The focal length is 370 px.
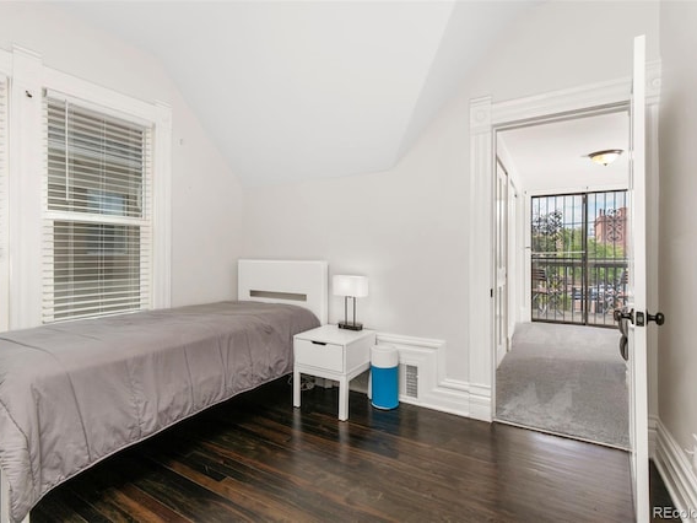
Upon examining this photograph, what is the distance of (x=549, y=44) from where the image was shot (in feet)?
8.17

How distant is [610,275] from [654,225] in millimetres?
5135

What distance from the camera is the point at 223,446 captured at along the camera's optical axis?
225cm

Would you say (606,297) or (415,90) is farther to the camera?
(606,297)

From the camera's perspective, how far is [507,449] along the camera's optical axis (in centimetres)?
226

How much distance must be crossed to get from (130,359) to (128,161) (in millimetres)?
1857

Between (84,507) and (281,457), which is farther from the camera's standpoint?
(281,457)

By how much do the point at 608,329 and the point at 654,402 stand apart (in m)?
4.69

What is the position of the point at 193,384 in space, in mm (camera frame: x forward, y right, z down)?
(2110, -889, 705)

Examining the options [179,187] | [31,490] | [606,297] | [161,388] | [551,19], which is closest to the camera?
[31,490]

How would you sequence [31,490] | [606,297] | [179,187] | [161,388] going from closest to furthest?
[31,490], [161,388], [179,187], [606,297]

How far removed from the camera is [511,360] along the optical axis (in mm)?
4268

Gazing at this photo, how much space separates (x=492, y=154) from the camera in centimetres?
267

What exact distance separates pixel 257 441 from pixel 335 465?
563 millimetres

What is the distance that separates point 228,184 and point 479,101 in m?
2.45

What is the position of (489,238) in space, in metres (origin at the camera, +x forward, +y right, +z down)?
(2.66, 0.99, -0.16)

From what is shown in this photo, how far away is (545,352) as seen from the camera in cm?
460

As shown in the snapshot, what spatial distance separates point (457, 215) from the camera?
9.08ft

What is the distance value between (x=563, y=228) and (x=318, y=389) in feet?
19.1

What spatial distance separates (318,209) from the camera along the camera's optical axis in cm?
346

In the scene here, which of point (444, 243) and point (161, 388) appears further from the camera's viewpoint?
point (444, 243)

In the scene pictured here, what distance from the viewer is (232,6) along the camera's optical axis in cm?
244

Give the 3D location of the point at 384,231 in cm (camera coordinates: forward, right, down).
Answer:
(309, 30, -25)
